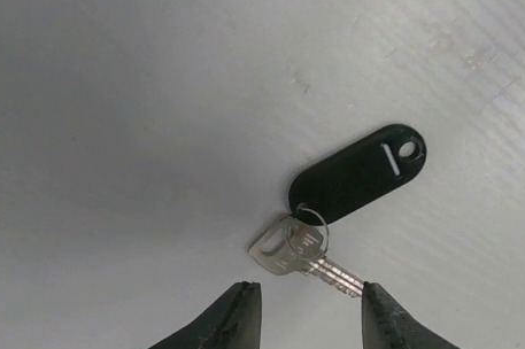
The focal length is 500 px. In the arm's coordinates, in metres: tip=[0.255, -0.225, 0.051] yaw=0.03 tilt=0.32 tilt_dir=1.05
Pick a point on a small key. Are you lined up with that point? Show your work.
Small key: at (293, 254)
Going straight down, the gripper lands at: (296, 234)
Offset right in the picture ≈ 0.000 m
Offset up in the picture ≈ -0.009 m
Picture right, in the arm's axes = (cos(yaw), sin(yaw)) = (cos(0.03), sin(0.03)) = (1.000, 0.030)
Picture up, in the arm's axes = (-sin(yaw), cos(yaw)) = (-0.030, 1.000)
Move = offset right * picture right + offset up * picture up = 0.000 * (1.000, 0.030) + (-0.009) * (-0.030, 1.000) = (0.000, -0.009) m
Target = tip + move = (0.255, -0.225) + (0.000, -0.009) = (0.255, -0.234) m
Distance to move = sqrt(0.000^2 + (-0.009)^2) = 0.009 m
Lined up (within 0.02 m)? 0.009 < 0.02, so yes
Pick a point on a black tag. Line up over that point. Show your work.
Black tag: at (375, 165)
Going straight down, the gripper lands at: (296, 234)
Offset right in the picture ≈ 0.027 m
Offset up in the picture ≈ 0.025 m
Picture right, in the arm's axes = (cos(yaw), sin(yaw)) = (cos(0.03), sin(0.03)) = (1.000, 0.030)
Picture up, in the arm's axes = (-sin(yaw), cos(yaw)) = (-0.030, 1.000)
Move = offset right * picture right + offset up * picture up = 0.027 * (1.000, 0.030) + 0.025 * (-0.030, 1.000) = (0.026, 0.026) m
Target = tip + move = (0.255, -0.225) + (0.026, 0.026) = (0.281, -0.199) m
Distance to move = sqrt(0.026^2 + 0.026^2) = 0.037 m
Already lined up (within 0.02 m)? 0.037 >= 0.02, so no
